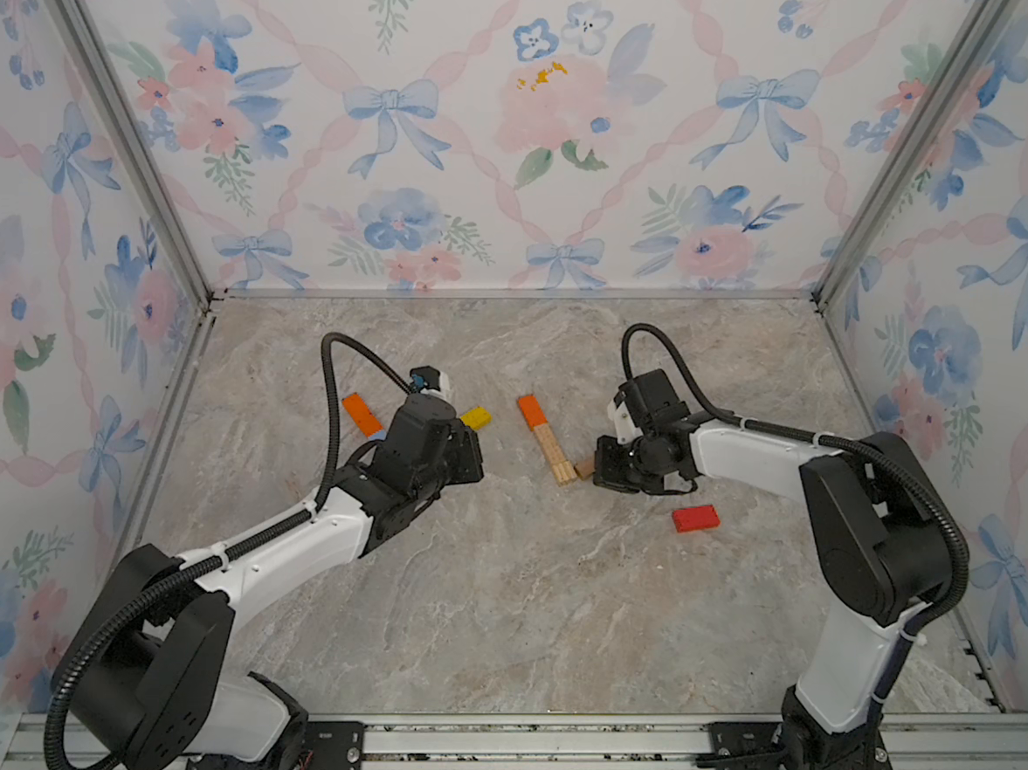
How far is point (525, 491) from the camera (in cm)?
97.9
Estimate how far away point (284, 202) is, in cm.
111.9
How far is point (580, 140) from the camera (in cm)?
103.7
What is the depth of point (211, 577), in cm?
46.9
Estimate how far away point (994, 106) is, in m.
0.883
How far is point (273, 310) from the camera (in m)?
1.212
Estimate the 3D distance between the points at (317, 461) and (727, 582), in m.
0.619
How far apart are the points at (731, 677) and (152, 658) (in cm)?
68.1
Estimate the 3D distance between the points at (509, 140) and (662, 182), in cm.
27.0
